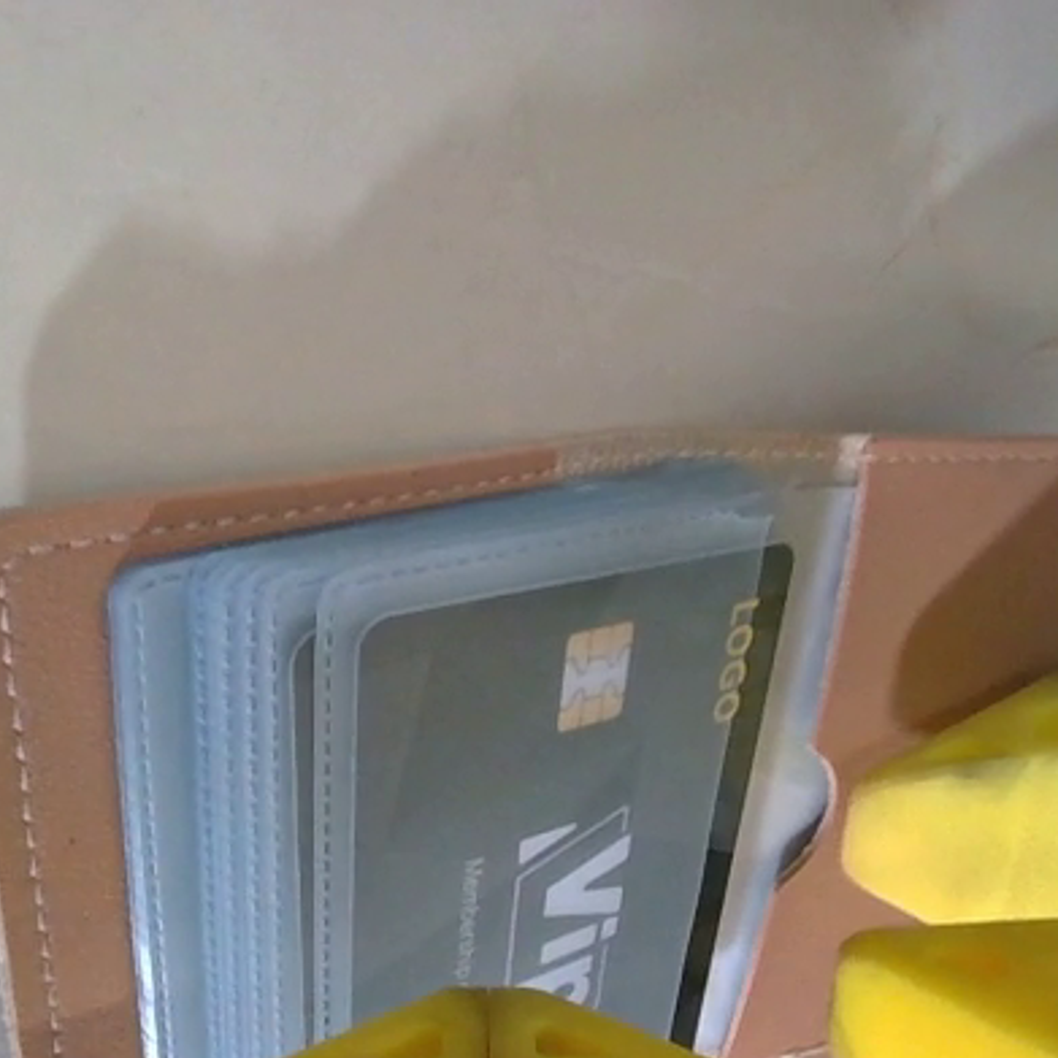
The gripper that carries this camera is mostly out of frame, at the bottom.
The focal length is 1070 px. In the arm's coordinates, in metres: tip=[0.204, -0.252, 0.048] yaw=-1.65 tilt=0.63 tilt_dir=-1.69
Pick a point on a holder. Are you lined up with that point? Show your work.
Holder: at (39, 813)
Spot straight below the gripper: (395, 943)
Offset right in the picture ≈ -0.028 m
Offset up in the picture ≈ 0.022 m
Picture right, in the arm's axes = (cos(yaw), sin(yaw)) = (cos(-1.65), sin(-1.65)) = (-0.079, -0.997)
Picture up, in the arm's axes = (-sin(yaw), cos(yaw)) = (0.997, -0.079)
Move = offset right × picture right + offset up × picture up = -0.028 × (-0.079, -0.997) + 0.022 × (0.997, -0.079) = (0.024, 0.026) m
Target = tip + move = (0.204, -0.252) + (0.024, 0.026) = (0.228, -0.226) m
Distance to move = √(0.024² + 0.026²) = 0.035 m
Lined up (within 0.02 m)? 0.035 ≥ 0.02, so no
